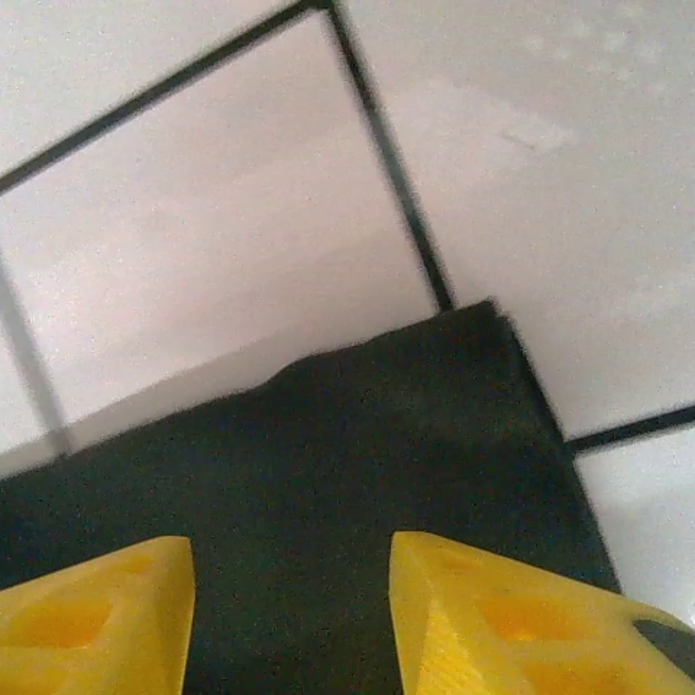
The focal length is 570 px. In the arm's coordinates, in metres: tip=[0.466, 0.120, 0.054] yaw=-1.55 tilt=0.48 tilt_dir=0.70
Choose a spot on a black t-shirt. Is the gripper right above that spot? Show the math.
Black t-shirt: at (368, 449)
Where the gripper would land: (340, 494)
Error right in the picture ≈ 0.006 m
Error up in the picture ≈ 0.010 m
Picture right, in the arm's axes = (cos(yaw), sin(yaw)) = (cos(-1.55), sin(-1.55)) = (0.021, -1.000)
Picture up, in the arm's axes = (-sin(yaw), cos(yaw)) = (1.000, 0.021)
Move = error right × picture right + error up × picture up = 0.006 × (0.021, -1.000) + 0.010 × (1.000, 0.021) = (0.010, -0.006) m
Target = tip + move = (0.466, 0.120) + (0.010, -0.006) = (0.476, 0.114) m
Distance to move = √(0.010² + (-0.006)²) = 0.012 m
Lined up (within 0.02 m)? 0.012 < 0.02, so yes
